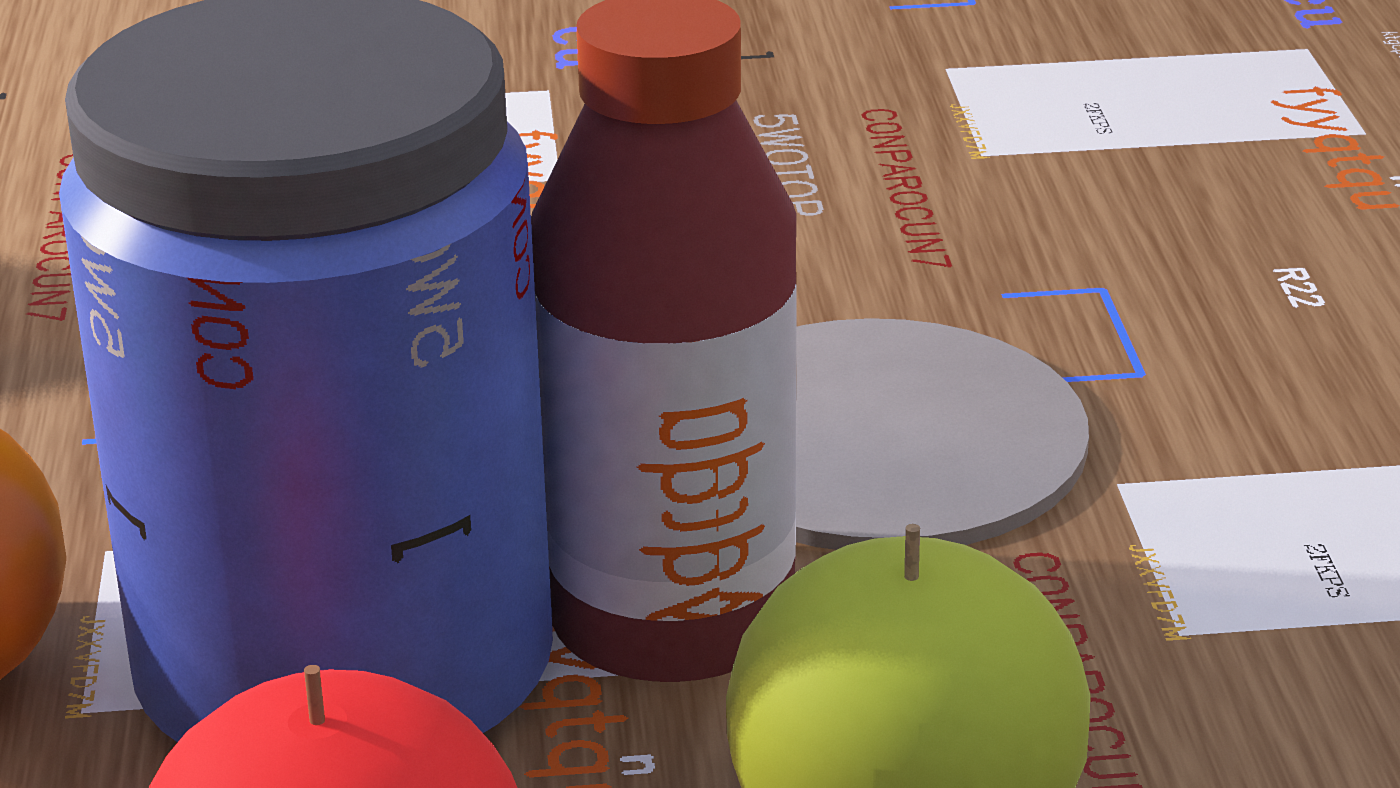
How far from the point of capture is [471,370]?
1.622 ft

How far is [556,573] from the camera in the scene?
56.0 cm

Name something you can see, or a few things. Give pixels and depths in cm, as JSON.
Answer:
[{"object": "bottle", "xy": [665, 349], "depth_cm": 51.6}]

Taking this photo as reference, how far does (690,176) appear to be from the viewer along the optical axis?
1.667 feet

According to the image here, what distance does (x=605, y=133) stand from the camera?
0.510 metres

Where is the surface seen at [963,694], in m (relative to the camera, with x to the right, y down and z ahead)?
(0.044, 0.050, 0.468)

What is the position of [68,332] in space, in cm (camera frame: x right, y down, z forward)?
(-15.3, -1.5, 68.0)

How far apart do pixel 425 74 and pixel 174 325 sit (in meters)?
0.062

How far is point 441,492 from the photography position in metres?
0.501

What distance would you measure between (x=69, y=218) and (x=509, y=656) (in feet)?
0.386

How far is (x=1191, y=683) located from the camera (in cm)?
55.3

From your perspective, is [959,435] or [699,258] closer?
[699,258]

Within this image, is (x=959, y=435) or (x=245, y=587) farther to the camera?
(x=959, y=435)

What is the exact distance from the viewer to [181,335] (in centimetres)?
47.7

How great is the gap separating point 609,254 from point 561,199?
0.016 m

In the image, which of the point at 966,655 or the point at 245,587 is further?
the point at 245,587

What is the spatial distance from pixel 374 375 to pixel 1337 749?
0.199 meters

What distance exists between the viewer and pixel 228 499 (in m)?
0.492
